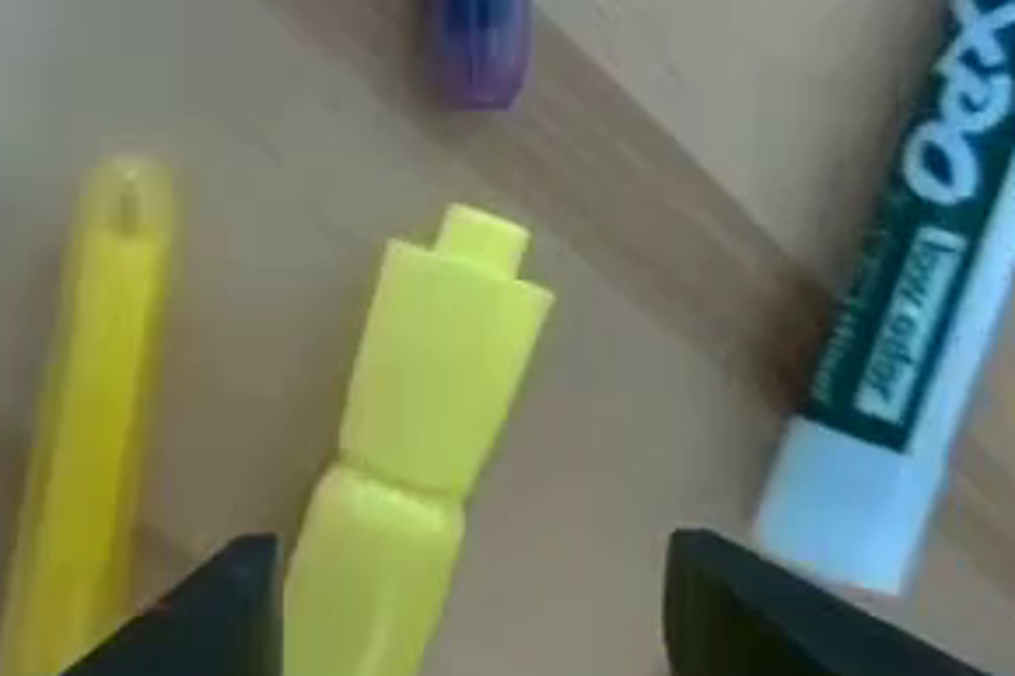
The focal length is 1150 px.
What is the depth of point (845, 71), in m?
0.141
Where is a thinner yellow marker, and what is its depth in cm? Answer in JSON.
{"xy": [89, 425], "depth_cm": 12.3}
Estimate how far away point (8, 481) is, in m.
0.129
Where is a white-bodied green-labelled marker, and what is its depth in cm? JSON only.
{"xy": [943, 218], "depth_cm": 13.7}
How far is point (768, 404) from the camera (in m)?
0.147
